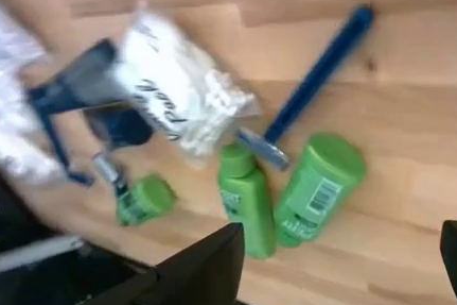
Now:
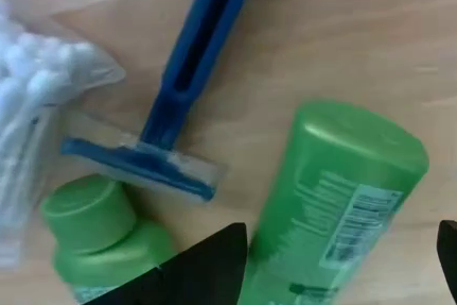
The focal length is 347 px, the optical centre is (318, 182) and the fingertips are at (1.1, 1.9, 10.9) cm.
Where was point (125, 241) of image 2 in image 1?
[246, 177]
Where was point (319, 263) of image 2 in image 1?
[306, 206]
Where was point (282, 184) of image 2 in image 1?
[298, 168]
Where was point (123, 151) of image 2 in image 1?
[255, 141]
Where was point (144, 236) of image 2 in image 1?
[255, 177]
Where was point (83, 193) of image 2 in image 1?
[236, 152]
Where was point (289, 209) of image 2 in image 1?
[297, 178]
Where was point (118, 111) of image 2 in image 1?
[257, 123]
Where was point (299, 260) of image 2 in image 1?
[298, 202]
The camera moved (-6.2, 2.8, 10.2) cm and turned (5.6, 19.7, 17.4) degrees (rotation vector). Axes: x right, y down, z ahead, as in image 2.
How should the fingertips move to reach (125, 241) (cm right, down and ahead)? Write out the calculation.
Match in image 1: (246, 177)
Lens distortion: small
Corrected for the turn = (246, 177) rotated by (-5.6, -19.7, -17.4) degrees = (115, 258)
Disparity in y = 258 - 241 = 17 px
Pixels from centre = 258 - 182 = 76 px
Depth = (focal length * move down - pixels from centre * move ahead) / disparity = (347 * 2.8 - 76 * 10.2) / 17 = (971.6 - 775.2) / 17 = 196.4 / 17 = 11.6 cm
Right of the camera = (x - centre x) * depth / focal length = (125 - 318) * 11.6 / 347 = -6.5 cm
Down from the camera = (y - centre y) * depth / focal length = (241 - 182) * 11.6 / 347 = 2.0 cm
From the fingertips = (right, down, depth) - fingertips = (-6.5, 2.0, 11.6) - (1.1, 1.9, 10.9) = (-7.6, 0.1, 0.7) cm
Would closing now pinch that exact spot? no
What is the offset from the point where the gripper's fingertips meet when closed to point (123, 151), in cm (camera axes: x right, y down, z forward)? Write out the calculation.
Match in image 1: (255, 141)
Lens distortion: small
Corrected for the turn = (255, 141) rotated by (-5.6, -19.7, -17.4) degrees = (114, 215)
Disparity in y = 215 - 151 = 64 px
Pixels from centre = 215 - 182 = 33 px
Depth = (focal length * move down - pixels from centre * move ahead) / disparity = (347 * 2.8 - 33 * 10.2) / 64 = (971.6 - 336.6) / 64 = 635 / 64 = 9.9 cm
Right of the camera = (x - centre x) * depth / focal length = (123 - 318) * 9.9 / 347 = -5.6 cm
Down from the camera = (y - centre y) * depth / focal length = (151 - 182) * 9.9 / 347 = -0.9 cm
From the fingertips = (right, down, depth) - fingertips = (-5.6, -0.9, 9.9) - (1.1, 1.9, 10.9) = (-6.7, -2.8, -1.0) cm
Would closing now pinch that exact spot? no
